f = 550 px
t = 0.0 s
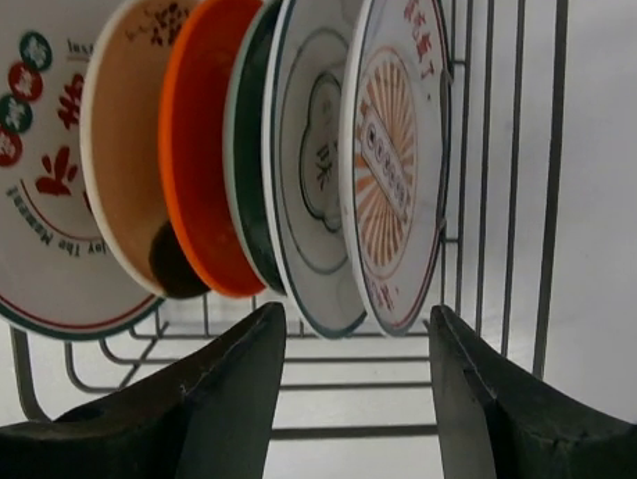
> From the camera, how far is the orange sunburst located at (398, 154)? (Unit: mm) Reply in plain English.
Along the camera's viewing axis, the orange sunburst located at (398, 154) is 256 millimeters out.
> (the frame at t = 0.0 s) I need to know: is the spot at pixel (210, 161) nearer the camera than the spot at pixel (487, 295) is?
Yes.
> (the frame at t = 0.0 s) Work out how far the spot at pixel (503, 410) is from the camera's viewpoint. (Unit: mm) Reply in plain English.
The z-distance from the camera to the spot at pixel (503, 410) is 74 millimeters.
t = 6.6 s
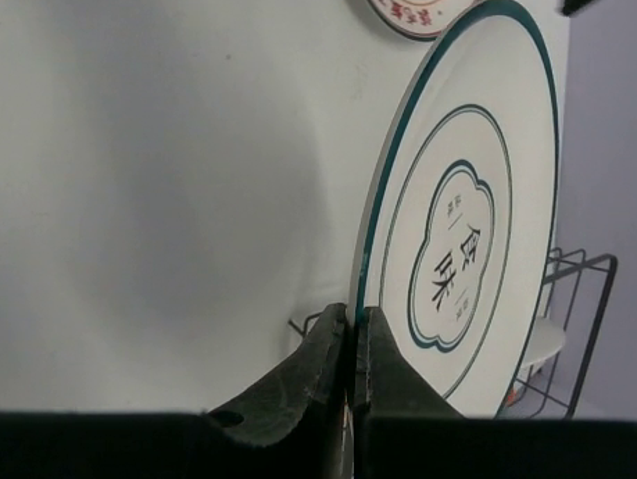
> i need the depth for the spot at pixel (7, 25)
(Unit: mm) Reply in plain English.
From the viewpoint of this photo, the spot at pixel (7, 25) is 282 millimeters away.
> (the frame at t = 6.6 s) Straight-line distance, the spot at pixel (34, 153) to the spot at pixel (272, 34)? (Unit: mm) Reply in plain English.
The spot at pixel (34, 153) and the spot at pixel (272, 34) are 163 millimeters apart.
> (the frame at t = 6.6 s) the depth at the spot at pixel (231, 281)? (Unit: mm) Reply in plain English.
The z-distance from the camera to the spot at pixel (231, 281) is 414 millimeters.
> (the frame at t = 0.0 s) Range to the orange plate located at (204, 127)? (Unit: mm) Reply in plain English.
In camera coordinates, the orange plate located at (204, 127) has a depth of 230 millimeters.
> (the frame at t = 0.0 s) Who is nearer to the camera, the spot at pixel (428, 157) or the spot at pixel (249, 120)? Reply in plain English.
Of the spot at pixel (428, 157) and the spot at pixel (249, 120), nearest the camera position is the spot at pixel (249, 120).
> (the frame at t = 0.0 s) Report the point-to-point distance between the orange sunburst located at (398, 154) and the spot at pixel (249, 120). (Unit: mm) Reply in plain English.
The distance separating the orange sunburst located at (398, 154) and the spot at pixel (249, 120) is roughly 77 millimeters.
